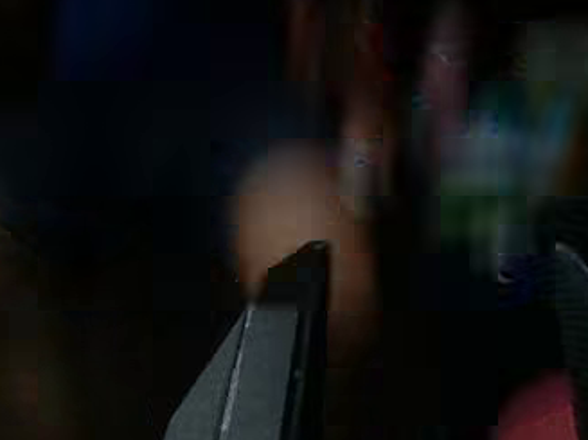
Question: Can you see whether the spot at <310, 336> or the spot at <200, 106> is farther from the camera?
Answer: spot at <200, 106>

Question: Can you tell me whether the spot at <294, 297> or the spot at <187, 81> is closer to the camera?
Answer: spot at <294, 297>

Question: Give an estimate of the distance between the spot at <294, 297> and the spot at <331, 11>. (in inches) Number only.
Answer: 34.7

Question: Where along the depth axis is the spot at <331, 11>, counting from the camera in inches? Number only.
Answer: 36.5

